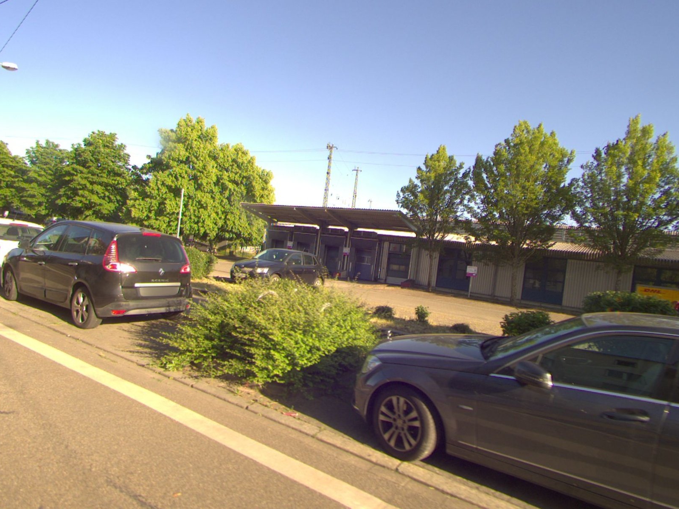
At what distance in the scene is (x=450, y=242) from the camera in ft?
101

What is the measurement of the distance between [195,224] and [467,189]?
2827 centimetres

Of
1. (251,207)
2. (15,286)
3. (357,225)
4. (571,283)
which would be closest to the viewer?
(15,286)

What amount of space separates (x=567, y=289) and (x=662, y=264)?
5.14 meters

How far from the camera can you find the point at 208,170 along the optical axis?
41.9 meters

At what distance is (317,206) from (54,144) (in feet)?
126

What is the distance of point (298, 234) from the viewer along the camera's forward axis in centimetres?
3754

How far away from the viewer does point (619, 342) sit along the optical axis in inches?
113

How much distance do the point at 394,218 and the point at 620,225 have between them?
47.6 feet

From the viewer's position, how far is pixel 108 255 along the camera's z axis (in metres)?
6.49

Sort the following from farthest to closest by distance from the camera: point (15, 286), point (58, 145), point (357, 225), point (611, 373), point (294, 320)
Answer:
1. point (58, 145)
2. point (357, 225)
3. point (15, 286)
4. point (294, 320)
5. point (611, 373)

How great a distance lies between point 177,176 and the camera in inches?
1656

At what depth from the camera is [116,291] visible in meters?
6.35

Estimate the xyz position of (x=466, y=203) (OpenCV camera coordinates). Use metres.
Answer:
(7.80, -3.00, 25.77)

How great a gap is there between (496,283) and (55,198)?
46972 mm

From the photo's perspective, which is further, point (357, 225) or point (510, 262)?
point (357, 225)

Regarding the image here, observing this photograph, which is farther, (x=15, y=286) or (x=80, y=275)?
(x=15, y=286)

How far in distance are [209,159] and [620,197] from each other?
3721 centimetres

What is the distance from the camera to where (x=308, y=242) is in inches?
1460

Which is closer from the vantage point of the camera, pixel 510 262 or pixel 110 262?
pixel 110 262

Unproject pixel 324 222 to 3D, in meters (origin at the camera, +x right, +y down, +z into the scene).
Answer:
(-1.35, -2.72, 36.62)

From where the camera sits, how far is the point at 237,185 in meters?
46.9

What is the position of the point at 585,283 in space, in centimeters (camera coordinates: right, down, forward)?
(1540, 173, 2607)
